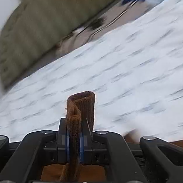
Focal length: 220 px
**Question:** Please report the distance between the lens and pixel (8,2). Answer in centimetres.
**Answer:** 115

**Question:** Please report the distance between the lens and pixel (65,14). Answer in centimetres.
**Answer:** 127

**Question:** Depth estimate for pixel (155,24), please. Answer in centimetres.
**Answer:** 52

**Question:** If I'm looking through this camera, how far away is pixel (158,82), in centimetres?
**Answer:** 37

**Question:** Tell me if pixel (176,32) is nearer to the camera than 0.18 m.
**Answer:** no

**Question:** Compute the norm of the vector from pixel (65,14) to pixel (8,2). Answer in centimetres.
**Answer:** 36

